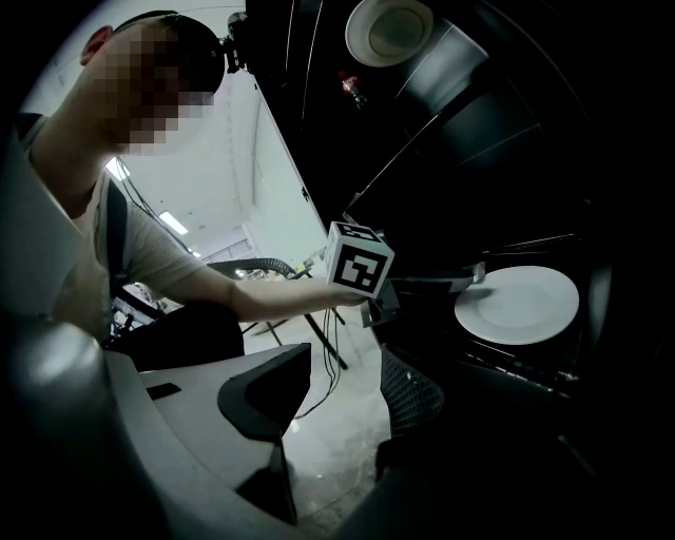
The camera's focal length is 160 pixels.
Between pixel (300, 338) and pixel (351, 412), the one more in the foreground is pixel (351, 412).
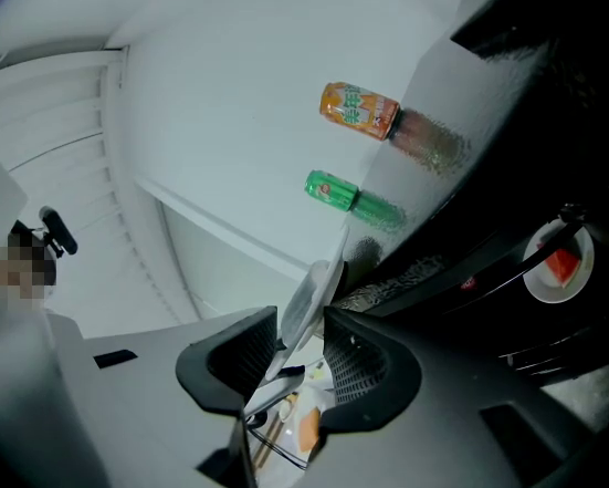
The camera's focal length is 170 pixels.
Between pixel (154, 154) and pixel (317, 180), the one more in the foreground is pixel (317, 180).
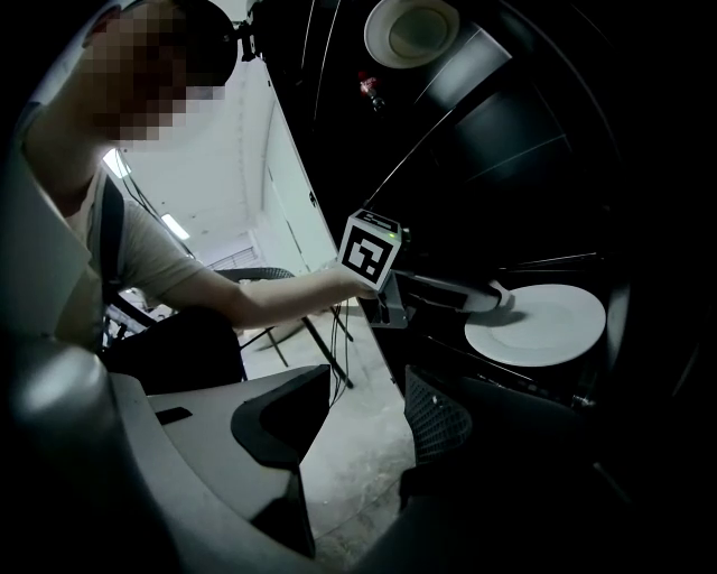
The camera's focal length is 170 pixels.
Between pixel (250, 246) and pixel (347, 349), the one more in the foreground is pixel (347, 349).
